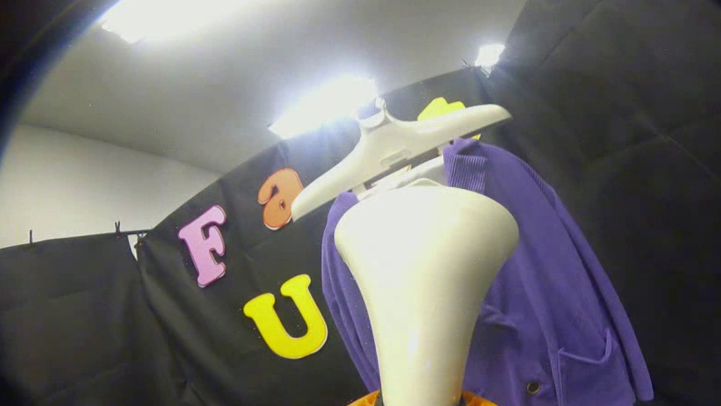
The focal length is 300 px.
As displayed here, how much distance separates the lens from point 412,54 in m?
2.749

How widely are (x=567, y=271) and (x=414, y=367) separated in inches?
11.83

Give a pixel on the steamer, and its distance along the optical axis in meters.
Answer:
(421, 289), 0.113 meters

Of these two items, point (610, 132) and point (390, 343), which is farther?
point (610, 132)

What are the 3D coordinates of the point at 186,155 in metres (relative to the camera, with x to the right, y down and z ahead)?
(-1.885, -0.684, 2.798)

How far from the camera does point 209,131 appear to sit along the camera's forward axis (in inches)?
105.91

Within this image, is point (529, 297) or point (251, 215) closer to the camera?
point (529, 297)

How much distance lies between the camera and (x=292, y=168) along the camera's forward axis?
3.876 ft

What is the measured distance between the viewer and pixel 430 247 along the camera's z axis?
119 mm

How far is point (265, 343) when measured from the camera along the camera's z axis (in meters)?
0.954

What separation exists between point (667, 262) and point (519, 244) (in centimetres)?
63.2

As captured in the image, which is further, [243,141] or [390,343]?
[243,141]

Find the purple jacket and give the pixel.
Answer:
(552, 306)

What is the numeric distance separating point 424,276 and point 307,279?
0.960 m

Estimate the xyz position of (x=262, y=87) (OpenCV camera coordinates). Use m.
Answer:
(-0.956, -1.284, 2.532)

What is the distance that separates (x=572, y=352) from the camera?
25.5 centimetres

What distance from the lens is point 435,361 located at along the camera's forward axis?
0.100m

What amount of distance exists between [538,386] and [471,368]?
10.2 centimetres

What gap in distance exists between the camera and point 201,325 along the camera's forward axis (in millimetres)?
994
